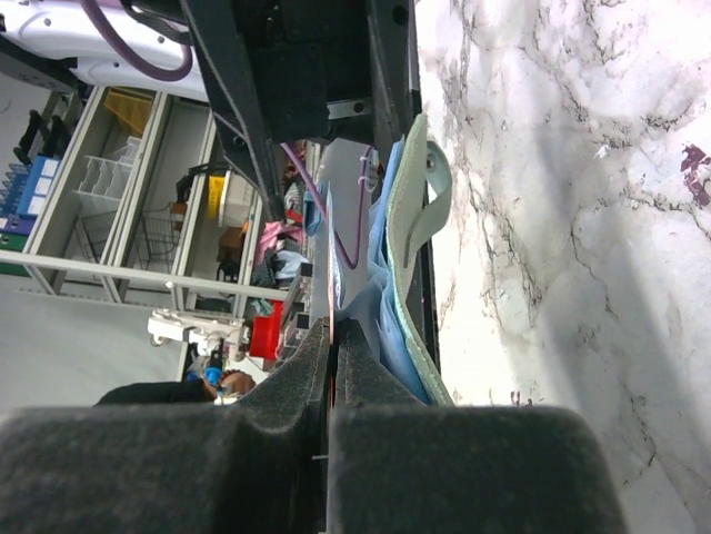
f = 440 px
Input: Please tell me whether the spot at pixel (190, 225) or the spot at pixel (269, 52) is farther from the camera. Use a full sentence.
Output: Between the spot at pixel (190, 225) and the spot at pixel (269, 52), the greater distance from the camera belongs to the spot at pixel (190, 225).
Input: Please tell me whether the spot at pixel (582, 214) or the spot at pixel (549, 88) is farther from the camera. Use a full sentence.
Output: Between the spot at pixel (582, 214) and the spot at pixel (549, 88), the greater distance from the camera belongs to the spot at pixel (549, 88).
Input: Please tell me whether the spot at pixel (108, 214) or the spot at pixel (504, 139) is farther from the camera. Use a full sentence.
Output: Between the spot at pixel (108, 214) and the spot at pixel (504, 139), the greater distance from the camera belongs to the spot at pixel (108, 214).
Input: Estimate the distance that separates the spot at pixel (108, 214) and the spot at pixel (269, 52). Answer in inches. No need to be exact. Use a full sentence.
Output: The spot at pixel (108, 214) and the spot at pixel (269, 52) are 97 inches apart.
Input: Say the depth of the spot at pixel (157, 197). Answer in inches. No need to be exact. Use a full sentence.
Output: From the lens, the spot at pixel (157, 197) is about 94 inches away.
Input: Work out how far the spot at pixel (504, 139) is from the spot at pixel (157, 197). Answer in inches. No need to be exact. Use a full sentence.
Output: The real-world distance between the spot at pixel (504, 139) and the spot at pixel (157, 197) is approximately 96 inches.
